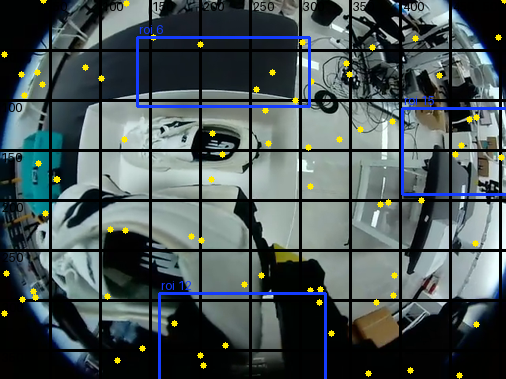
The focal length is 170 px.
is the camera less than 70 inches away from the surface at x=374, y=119 yes
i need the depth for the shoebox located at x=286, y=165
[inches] 8.9
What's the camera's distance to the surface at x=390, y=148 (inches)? 47.0
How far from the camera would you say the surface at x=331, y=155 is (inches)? 45.1
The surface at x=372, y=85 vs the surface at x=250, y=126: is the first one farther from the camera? yes
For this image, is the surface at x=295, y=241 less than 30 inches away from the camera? no
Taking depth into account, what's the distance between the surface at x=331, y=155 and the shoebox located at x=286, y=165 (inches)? 42.2
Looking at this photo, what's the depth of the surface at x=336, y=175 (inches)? 46.0
